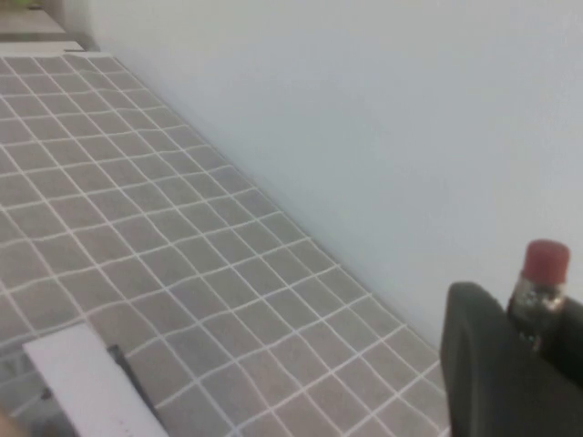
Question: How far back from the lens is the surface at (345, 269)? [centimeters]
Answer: About 58.2 cm.

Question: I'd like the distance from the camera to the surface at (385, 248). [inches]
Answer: About 21.9 in.

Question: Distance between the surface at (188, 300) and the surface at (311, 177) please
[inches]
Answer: About 8.1 in.

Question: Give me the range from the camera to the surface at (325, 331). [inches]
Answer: About 19.7 in.

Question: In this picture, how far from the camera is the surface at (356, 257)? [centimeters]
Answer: About 58.3 cm.

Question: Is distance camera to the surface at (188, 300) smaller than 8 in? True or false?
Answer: False.

